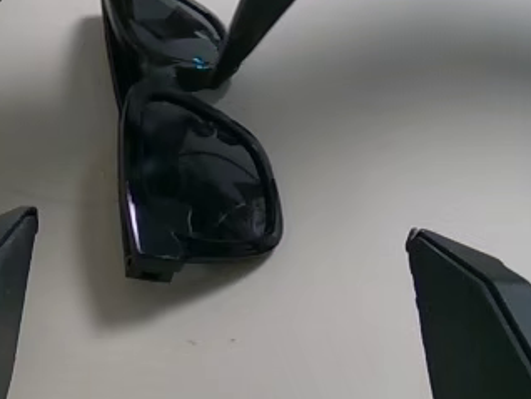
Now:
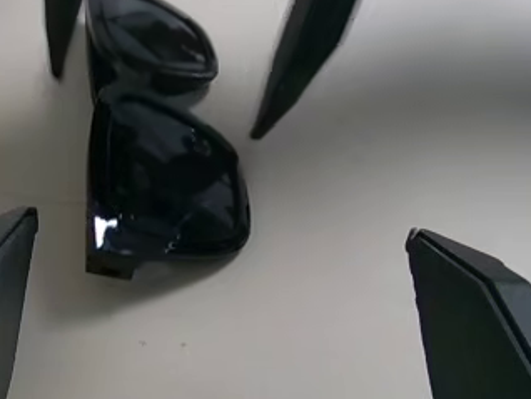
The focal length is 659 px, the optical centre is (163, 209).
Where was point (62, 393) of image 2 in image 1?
[114, 396]
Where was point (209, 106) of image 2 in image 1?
[232, 100]
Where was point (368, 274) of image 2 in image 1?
[397, 263]
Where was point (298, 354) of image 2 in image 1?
[338, 346]
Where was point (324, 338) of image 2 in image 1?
[362, 328]
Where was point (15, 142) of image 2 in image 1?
[37, 142]
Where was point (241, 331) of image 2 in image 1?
[281, 326]
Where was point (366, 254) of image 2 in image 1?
[394, 243]
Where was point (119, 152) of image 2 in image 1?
[150, 152]
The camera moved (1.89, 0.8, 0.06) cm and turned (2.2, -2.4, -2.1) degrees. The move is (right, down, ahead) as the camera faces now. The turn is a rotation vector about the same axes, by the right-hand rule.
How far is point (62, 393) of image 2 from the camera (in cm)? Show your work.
In image 1: (114, 396)
Lens distortion: small
Corrected for the turn = (114, 396) rotated by (-2.2, 2.4, 2.1) degrees = (134, 422)
Shift in x = 134 − 62 = 72 px
Pixels from centre = 134 − 163 = -29 px
Depth = (focal length × move right − pixels from centre × move ahead) ÷ shift = (659 × 1.89 − (-29) × 0.06) ÷ 72 = (1245.51 − (-1.74)) ÷ 72 = 1247.25 ÷ 72 = 17.3 cm
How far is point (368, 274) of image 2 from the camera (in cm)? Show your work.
In image 1: (397, 263)
Lens distortion: small
Corrected for the turn = (397, 263) rotated by (-2.2, 2.4, 2.1) degrees = (427, 299)
Shift in x = 427 − 368 = 59 px
Pixels from centre = 427 − 163 = 264 px
Depth = (focal length × move right − pixels from centre × move ahead) ÷ shift = (659 × 1.89 − 264 × 0.06) ÷ 59 = (1245.51 − 15.84) ÷ 59 = 1229.67 ÷ 59 = 20.8 cm
